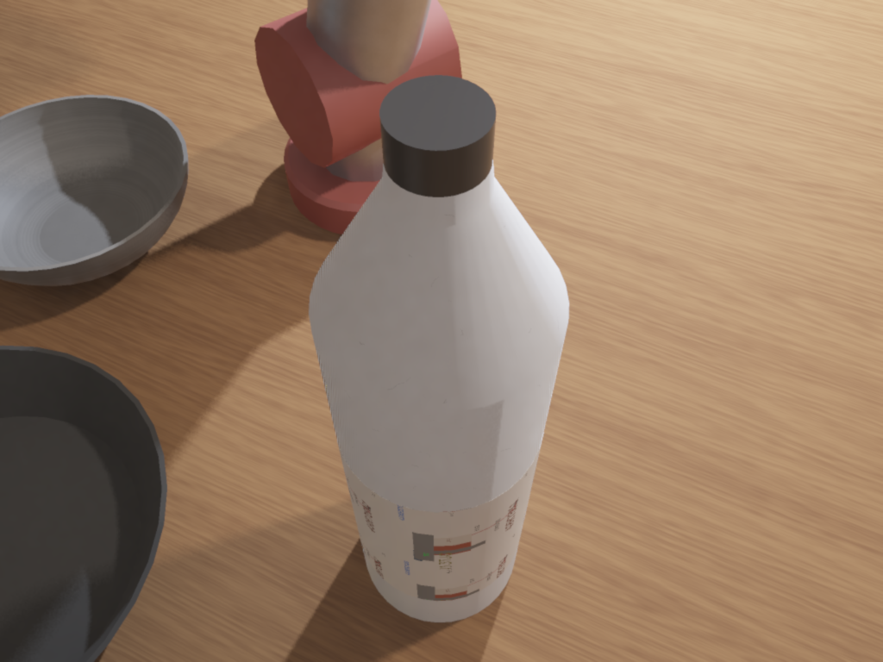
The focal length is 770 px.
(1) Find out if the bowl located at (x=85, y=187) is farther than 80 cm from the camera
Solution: Nope.
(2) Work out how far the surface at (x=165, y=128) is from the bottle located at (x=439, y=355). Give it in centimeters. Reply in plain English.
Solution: Roughly 44.7 cm.
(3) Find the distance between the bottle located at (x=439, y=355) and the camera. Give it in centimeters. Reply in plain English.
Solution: 22.8 cm.
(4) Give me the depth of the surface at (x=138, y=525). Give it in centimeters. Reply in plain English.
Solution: It's about 45.4 cm away.
